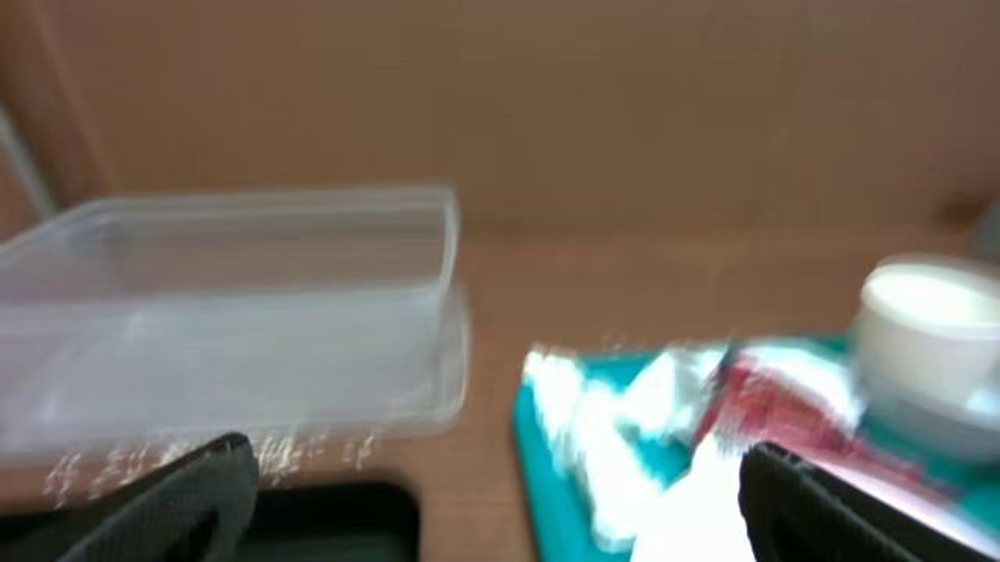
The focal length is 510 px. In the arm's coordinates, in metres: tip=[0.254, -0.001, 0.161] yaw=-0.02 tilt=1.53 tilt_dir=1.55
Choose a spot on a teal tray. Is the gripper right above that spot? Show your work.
Teal tray: at (560, 515)
Where the gripper would land: below the picture
Error right in the picture ≈ 0.032 m
Error up in the picture ≈ 0.116 m
Picture right, in the arm's axes = (cos(yaw), sin(yaw)) = (cos(-0.02), sin(-0.02)) = (1.000, -0.020)
Picture up, in the arm's axes = (-sin(yaw), cos(yaw)) = (0.020, 1.000)
Move = error right × picture right + error up × picture up = 0.032 × (1.000, -0.020) + 0.116 × (0.020, 1.000) = (0.034, 0.115) m
New position = tip + move = (0.254, -0.001) + (0.034, 0.115) = (0.288, 0.114) m
Distance to move = √(0.034² + 0.115²) = 0.120 m
Lined up (within 0.02 m)? 0.120 ≥ 0.02, so no
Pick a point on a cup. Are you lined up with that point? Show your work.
Cup: at (925, 330)
Where the gripper would land: below the picture
Error right in the picture ≈ 0.237 m
Error up in the picture ≈ 0.168 m
Picture right, in the arm's axes = (cos(yaw), sin(yaw)) = (cos(-0.02), sin(-0.02)) = (1.000, -0.020)
Picture up, in the arm's axes = (-sin(yaw), cos(yaw)) = (0.020, 1.000)
Move = error right × picture right + error up × picture up = 0.237 × (1.000, -0.020) + 0.168 × (0.020, 1.000) = (0.240, 0.163) m
New position = tip + move = (0.254, -0.001) + (0.240, 0.163) = (0.494, 0.162) m
Distance to move = √(0.240² + 0.163²) = 0.290 m
Lined up (within 0.02 m)? 0.290 ≥ 0.02, so no
